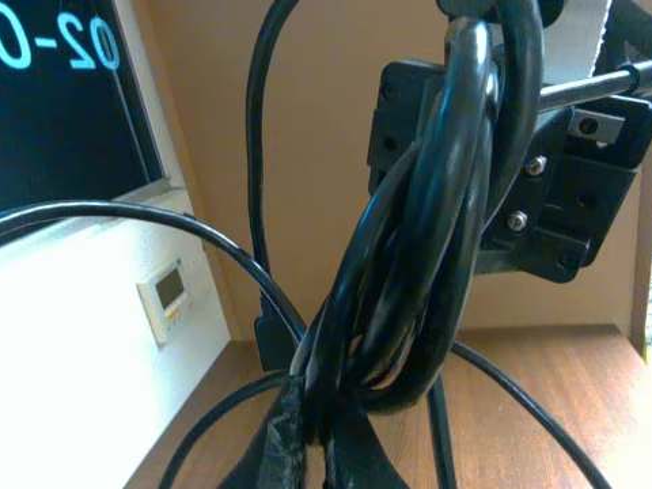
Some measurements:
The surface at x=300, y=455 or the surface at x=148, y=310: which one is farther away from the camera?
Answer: The surface at x=148, y=310 lies farther out.
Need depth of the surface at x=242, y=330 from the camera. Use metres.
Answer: 1.029 m or so.
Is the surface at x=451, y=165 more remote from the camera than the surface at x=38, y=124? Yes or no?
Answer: No.
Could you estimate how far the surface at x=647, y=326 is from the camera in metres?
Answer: The camera is 0.804 m from the surface at x=647, y=326.
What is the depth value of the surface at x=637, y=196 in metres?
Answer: Somewhere near 0.738 m.
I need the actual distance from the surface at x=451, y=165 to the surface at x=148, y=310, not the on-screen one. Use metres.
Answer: It comes to 0.772 m.
